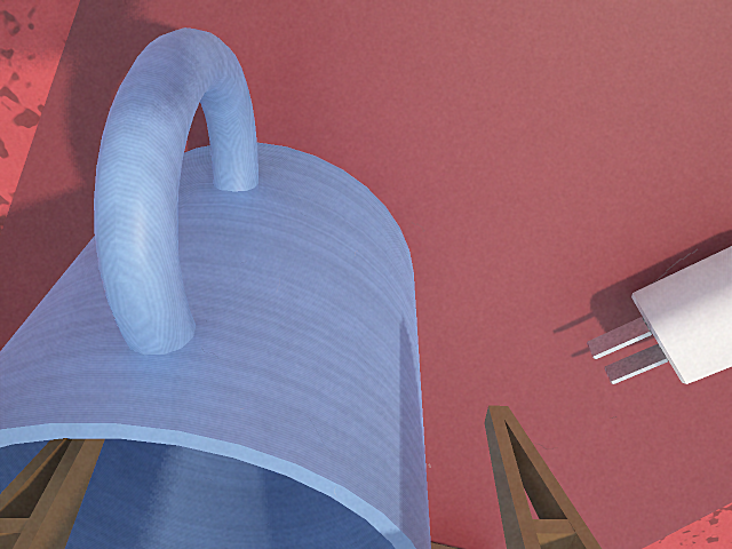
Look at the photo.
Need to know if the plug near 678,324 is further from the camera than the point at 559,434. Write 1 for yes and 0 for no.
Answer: 0
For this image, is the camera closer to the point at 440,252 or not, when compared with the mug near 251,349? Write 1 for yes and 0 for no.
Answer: 0
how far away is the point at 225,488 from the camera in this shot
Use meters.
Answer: Roughly 0.158 m.
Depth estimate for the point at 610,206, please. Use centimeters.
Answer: Roughly 15.0 cm.
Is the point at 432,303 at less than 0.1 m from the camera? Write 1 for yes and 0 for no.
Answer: 0
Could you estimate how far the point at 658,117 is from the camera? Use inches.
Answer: Roughly 5.3 in.
